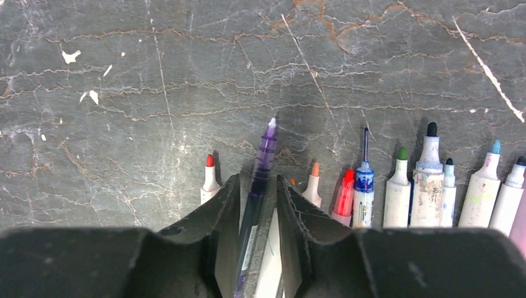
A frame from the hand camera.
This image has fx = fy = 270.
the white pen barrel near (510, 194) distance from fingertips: 14 cm.
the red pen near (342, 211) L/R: Right.
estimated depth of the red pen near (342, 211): 15 cm.
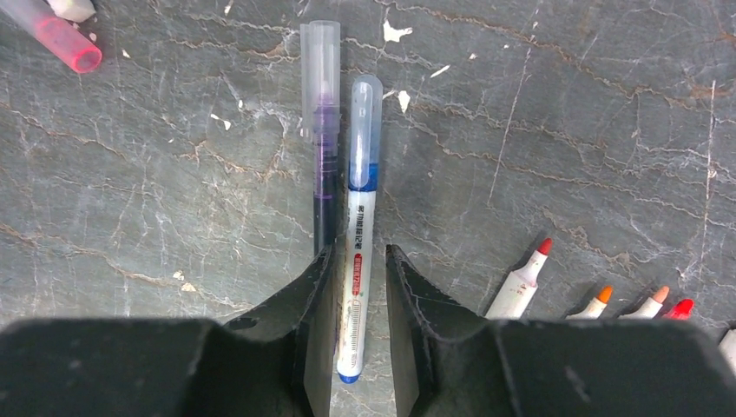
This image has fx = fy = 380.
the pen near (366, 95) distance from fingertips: 6 cm.
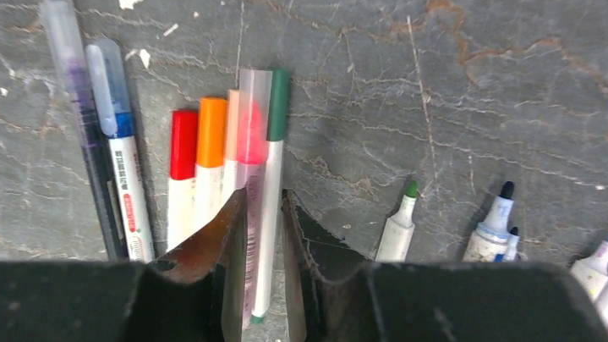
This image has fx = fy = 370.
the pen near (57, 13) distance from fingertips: 12 cm.
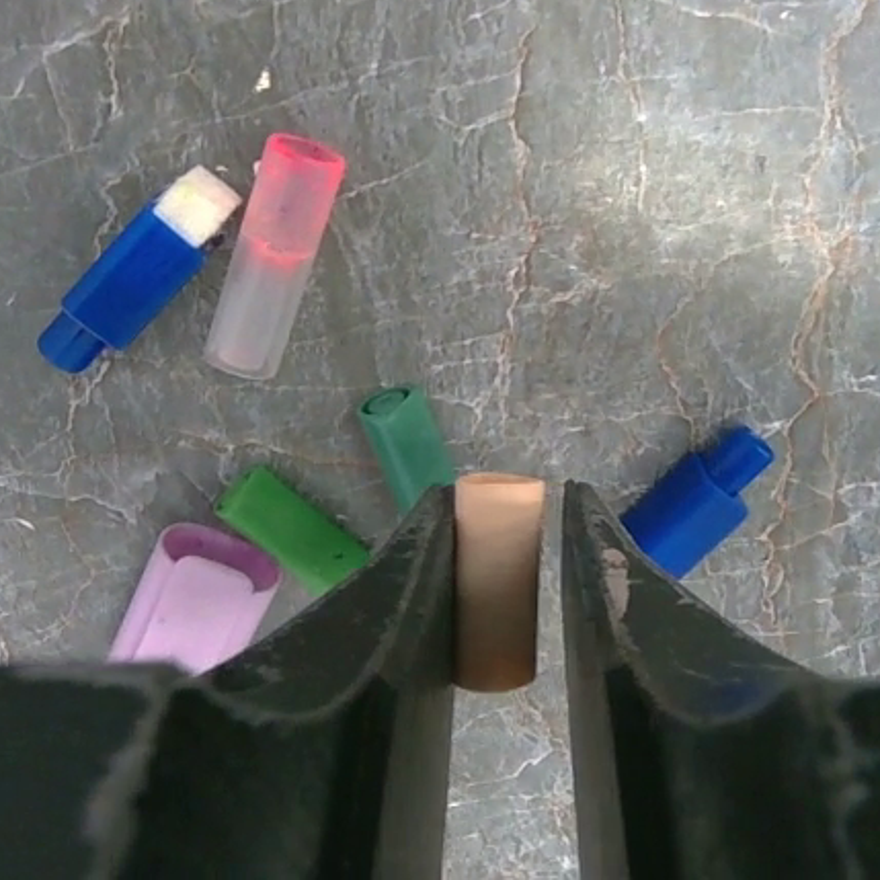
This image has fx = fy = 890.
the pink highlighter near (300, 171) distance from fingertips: 6 cm.
